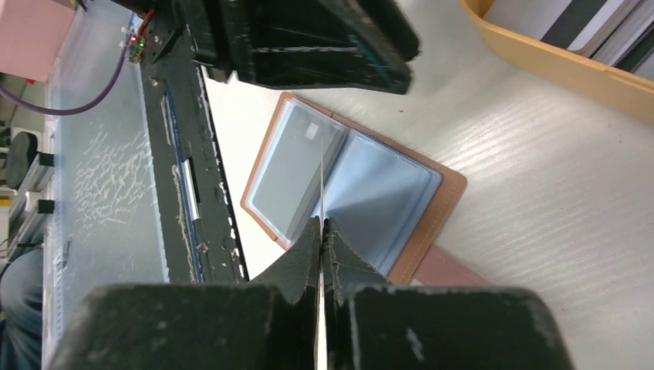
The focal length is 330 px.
From the camera's viewpoint, the closer of the surface at column 376, row 66 and the surface at column 531, row 350 is the surface at column 531, row 350.
The real-world distance between the surface at column 531, row 350 and the surface at column 376, row 66 is approximately 14.5 cm.
Of the surface at column 301, row 191 and the surface at column 579, row 161, the more distant from the viewpoint is the surface at column 301, row 191.
Along the camera's viewing axis, the surface at column 482, row 342 is 3.0 cm out.
The camera is separated from the surface at column 197, row 278 by 31.5 cm.
The distance from the camera to the surface at column 507, row 158 is 16.6 cm.
